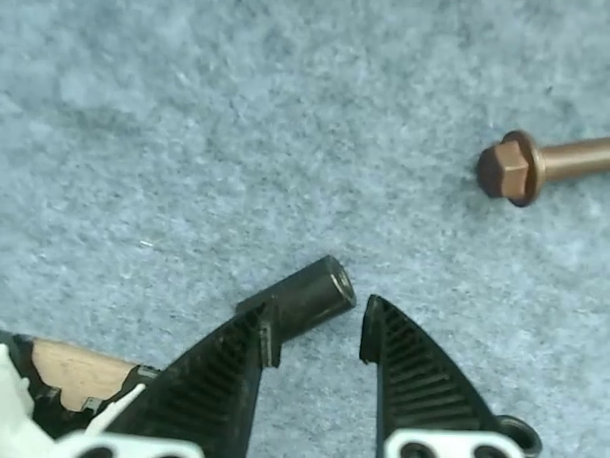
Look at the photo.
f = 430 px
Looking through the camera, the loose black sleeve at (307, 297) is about 12 centimeters away.
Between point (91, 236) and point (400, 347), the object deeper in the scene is point (91, 236).
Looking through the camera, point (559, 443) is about 16 centimeters away.
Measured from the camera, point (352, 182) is 12 centimeters away.
